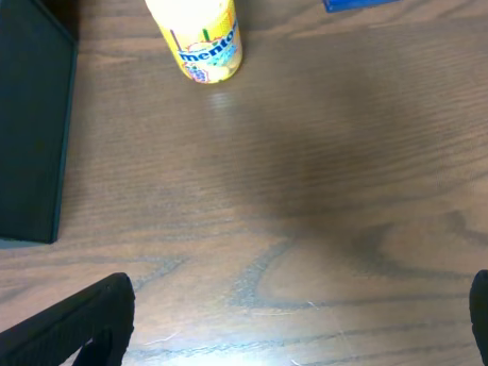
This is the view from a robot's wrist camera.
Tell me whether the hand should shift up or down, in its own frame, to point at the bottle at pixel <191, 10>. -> Shift up.
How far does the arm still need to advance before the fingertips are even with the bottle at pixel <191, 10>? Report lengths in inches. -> 6.7 inches more.
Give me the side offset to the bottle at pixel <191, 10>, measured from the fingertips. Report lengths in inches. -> Looks like 2.7 inches to the left.
